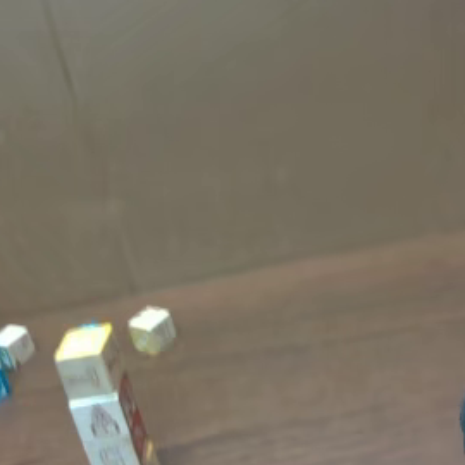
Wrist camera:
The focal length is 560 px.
To be at the pale printed cube at column 88, row 355, must the small pale wooden cube at column 150, row 324 go farther from the camera or closer to it?
Closer.

Does the pale printed cube at column 88, row 355 have to move left or right to be centred horizontally in the picture?
Right.

Is the width of the pale printed cube at column 88, row 355 larger than 0.06 m? (Y/N)
N.

Is the small pale wooden cube at column 150, row 324 too wide to fit in a gripper that opens to 0.092 m? (Y/N)
N.

